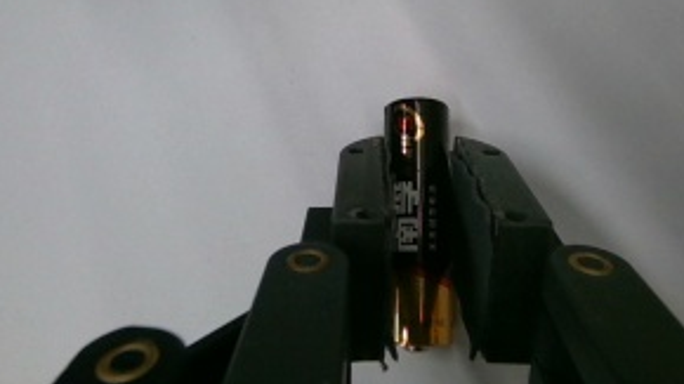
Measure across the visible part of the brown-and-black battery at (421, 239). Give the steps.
Physical span ≈ 4.4 cm
Edges: (415, 99), (427, 346)
Span in the image = √((427 - 415)² + (346 - 99)²) = 247 px
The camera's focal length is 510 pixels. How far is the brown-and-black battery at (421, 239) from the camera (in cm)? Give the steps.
Depth = focal length × physical span / span in the image = 510 × 4.4 / 247 = 9.1 cm
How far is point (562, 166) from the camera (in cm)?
10.9
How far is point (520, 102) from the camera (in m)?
0.115
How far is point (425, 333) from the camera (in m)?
0.089
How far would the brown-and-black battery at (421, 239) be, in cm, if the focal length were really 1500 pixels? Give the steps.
Depth = focal length × physical span / span in the image = 1500 × 4.4 / 247 = 26.7 cm
